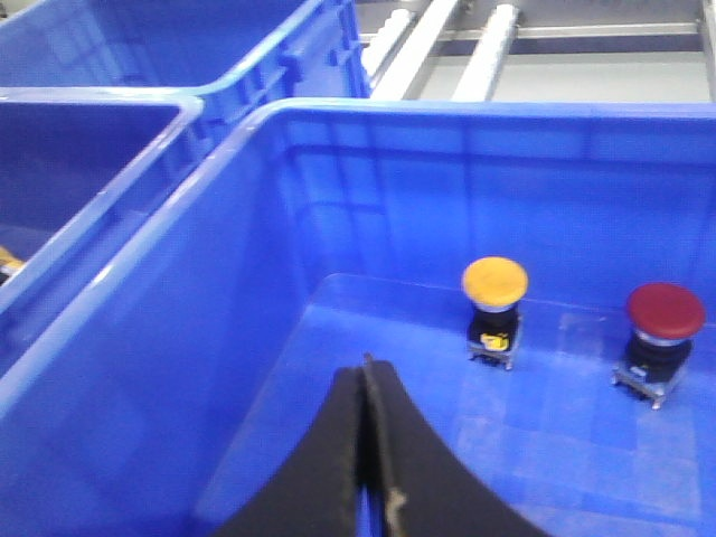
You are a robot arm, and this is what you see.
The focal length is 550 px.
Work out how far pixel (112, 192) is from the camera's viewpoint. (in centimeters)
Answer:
33.2 cm, roughly.
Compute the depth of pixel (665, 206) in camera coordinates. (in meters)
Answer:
I'd estimate 0.328 m.
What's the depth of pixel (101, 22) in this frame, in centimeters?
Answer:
Somewhere near 79.2 cm.
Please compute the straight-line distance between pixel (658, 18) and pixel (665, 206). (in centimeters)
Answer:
approx 70.3 cm
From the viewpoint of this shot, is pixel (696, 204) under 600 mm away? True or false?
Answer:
true
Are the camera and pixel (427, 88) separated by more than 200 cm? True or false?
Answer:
false
